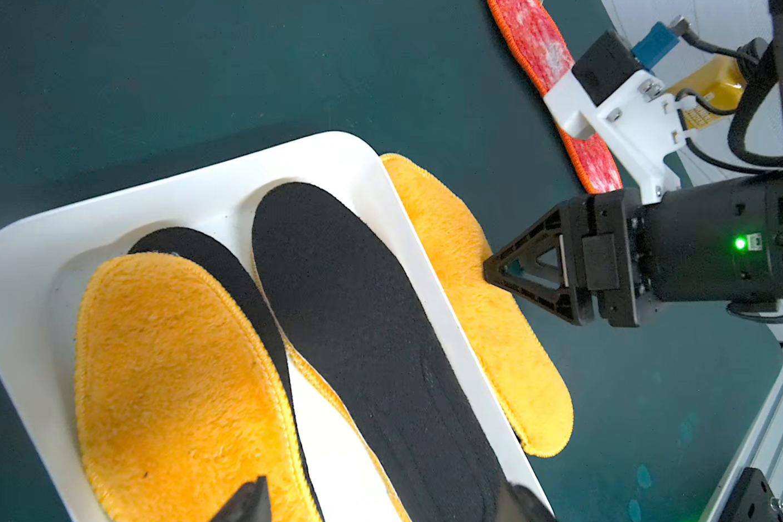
(1) If the black insole at (338,288) were moved halfway toward the red white-speckled fabric insole at (531,35), would it then be right of the red white-speckled fabric insole at (531,35) in the camera's view? Return JSON.
Solution: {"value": "no"}
(2) Suppose a robot labels objects in order along a horizontal pass, and the black insole at (338,288) gets an earlier label than the red white-speckled fabric insole at (531,35). Did it start at the left or right? Return JSON.
Solution: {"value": "left"}
(3) Treated as a south-up map, would the red white-speckled fabric insole at (531,35) lie to the north of the black insole at (338,288)? Return JSON.
Solution: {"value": "no"}
